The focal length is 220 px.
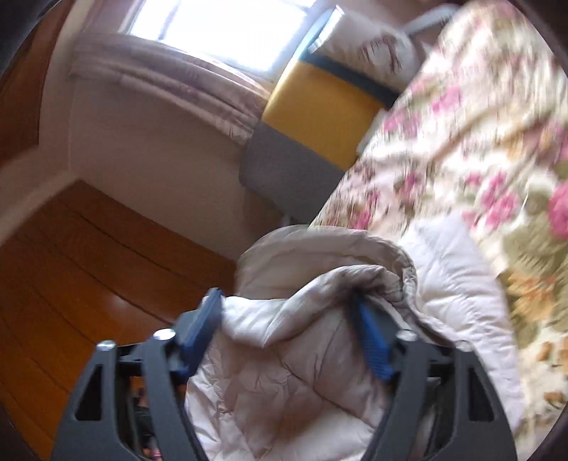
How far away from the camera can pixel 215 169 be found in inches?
53.58

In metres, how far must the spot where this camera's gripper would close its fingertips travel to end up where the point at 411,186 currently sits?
0.203

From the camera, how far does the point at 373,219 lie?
0.274 metres

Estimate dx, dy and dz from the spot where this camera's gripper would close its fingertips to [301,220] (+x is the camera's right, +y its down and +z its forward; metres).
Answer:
(0.096, -0.121, 1.028)

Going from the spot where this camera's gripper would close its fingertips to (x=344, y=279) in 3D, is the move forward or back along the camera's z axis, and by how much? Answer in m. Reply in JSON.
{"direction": "back", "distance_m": 0.036}

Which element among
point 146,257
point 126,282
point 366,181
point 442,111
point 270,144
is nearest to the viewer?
point 442,111

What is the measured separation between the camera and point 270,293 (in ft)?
0.405

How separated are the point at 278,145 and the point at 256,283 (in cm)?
99.4

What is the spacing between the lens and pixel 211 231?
1.678m

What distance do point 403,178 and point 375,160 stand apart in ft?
0.337

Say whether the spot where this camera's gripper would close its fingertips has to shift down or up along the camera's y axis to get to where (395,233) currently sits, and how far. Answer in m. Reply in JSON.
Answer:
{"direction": "up", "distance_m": 0.040}

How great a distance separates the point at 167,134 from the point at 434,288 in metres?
1.584

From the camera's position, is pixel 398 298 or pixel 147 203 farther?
pixel 147 203

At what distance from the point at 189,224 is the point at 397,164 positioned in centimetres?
167.6

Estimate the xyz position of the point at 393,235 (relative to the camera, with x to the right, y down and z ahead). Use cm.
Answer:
(12.3, -0.1, 22.3)

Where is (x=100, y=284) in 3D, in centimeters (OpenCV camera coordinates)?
(-122.4, 32.6, 104.5)

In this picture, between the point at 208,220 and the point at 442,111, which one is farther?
the point at 208,220

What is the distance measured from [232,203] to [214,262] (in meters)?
0.553

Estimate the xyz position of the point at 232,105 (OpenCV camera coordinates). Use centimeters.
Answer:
(-29.1, -74.3, 104.6)

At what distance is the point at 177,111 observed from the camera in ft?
3.629

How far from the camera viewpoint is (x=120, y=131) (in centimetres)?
116.9

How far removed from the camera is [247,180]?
45.29 inches

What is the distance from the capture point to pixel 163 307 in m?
1.228

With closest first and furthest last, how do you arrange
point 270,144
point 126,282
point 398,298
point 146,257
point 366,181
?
point 398,298 < point 366,181 < point 270,144 < point 126,282 < point 146,257

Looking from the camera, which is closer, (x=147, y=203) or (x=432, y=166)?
(x=432, y=166)

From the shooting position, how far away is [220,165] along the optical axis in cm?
134.3

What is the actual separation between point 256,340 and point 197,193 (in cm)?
156.3
